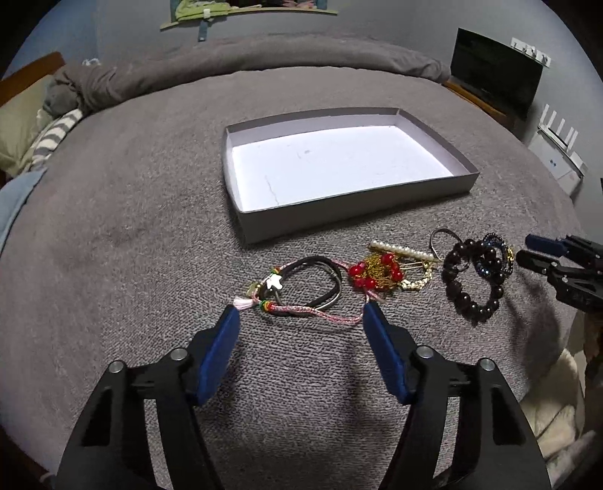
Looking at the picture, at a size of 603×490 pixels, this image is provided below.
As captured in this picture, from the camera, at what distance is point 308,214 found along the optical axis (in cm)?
18.5

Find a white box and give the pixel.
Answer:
(558, 158)

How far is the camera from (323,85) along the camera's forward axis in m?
0.483

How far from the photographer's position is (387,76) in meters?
0.626

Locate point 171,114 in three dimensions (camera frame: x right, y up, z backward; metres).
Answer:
(-0.291, 0.303, -0.397)

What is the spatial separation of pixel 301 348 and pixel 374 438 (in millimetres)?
83

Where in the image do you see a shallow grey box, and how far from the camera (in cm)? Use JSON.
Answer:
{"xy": [357, 210], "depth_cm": 20.1}

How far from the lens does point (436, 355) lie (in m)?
0.070

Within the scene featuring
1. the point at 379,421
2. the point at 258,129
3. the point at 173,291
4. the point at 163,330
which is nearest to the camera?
the point at 379,421

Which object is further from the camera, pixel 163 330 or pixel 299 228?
pixel 299 228

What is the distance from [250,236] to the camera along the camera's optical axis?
7.36 inches

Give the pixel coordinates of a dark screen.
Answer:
(498,81)

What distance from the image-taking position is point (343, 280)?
17.4cm

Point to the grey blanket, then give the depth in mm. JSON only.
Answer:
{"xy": [151, 226], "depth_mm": 209}

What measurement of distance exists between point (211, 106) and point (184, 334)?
46.3 centimetres

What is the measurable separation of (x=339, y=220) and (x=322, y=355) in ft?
0.384

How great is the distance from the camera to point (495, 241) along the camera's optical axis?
7.73 inches

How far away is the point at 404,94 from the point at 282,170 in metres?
0.531

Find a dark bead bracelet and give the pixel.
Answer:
(471, 279)

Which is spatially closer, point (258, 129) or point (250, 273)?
point (250, 273)

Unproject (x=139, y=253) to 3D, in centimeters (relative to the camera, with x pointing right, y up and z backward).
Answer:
(-15.9, -0.4, -18.8)

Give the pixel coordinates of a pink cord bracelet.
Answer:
(313, 313)

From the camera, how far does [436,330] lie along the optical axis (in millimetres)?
152
